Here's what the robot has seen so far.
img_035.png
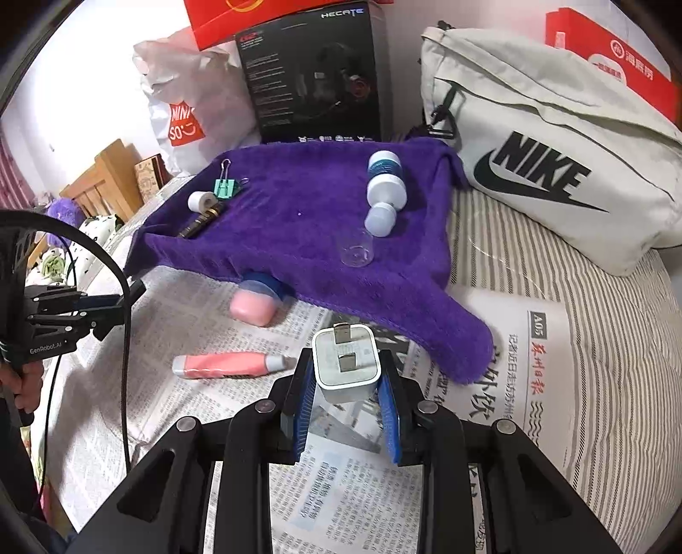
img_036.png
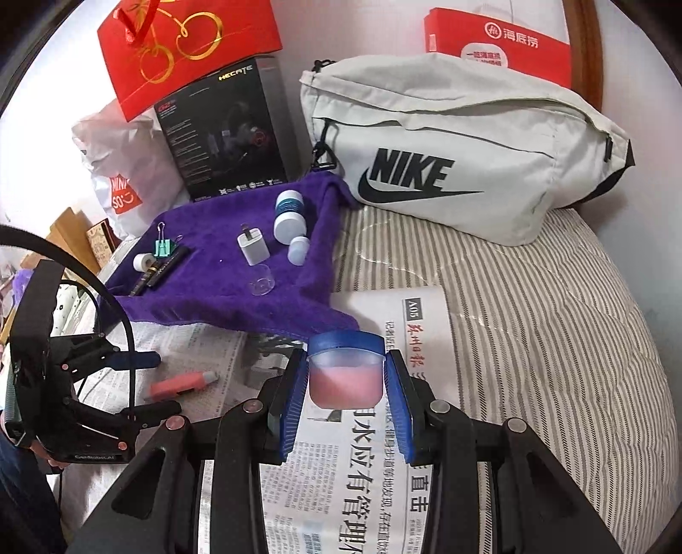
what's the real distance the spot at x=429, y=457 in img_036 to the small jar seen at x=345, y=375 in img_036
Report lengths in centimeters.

5.4 cm.

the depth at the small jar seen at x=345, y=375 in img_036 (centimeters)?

11.0 cm.

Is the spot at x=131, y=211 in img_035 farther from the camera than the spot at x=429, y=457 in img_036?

Yes.

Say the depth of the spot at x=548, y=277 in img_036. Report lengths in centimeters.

21.3 cm.

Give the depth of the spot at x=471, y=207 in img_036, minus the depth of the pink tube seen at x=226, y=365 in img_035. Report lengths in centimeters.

8.2 cm.

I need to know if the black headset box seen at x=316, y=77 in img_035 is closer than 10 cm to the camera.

No.

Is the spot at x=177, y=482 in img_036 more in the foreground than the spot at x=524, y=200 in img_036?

Yes.

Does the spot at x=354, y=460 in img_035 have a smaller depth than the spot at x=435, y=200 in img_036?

Yes.

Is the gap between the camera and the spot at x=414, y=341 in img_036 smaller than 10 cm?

No.

